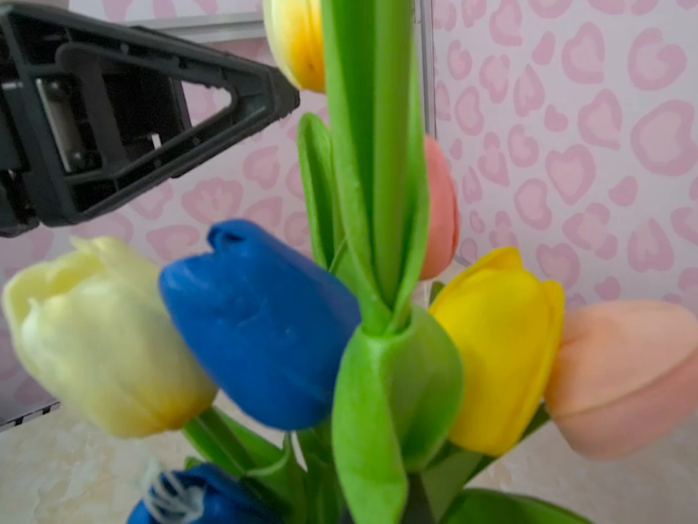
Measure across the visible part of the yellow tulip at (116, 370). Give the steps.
Physical span ≈ 3.8 cm
Edge pixels: (60, 258), (148, 434)
Span in the image = √((148 - 60)² + (434 - 258)²) = 197 px
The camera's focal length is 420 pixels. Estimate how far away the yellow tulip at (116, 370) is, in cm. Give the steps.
Distance from the camera = focal length · physical span / span in the image = 420 · 3.8 / 197 = 8.1 cm
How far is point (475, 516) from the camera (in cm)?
11.5
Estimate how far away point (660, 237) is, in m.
0.472
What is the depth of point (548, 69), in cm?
53.8
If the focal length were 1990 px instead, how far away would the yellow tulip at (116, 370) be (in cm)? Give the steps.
Distance from the camera = focal length · physical span / span in the image = 1990 · 3.8 / 197 = 38.4 cm
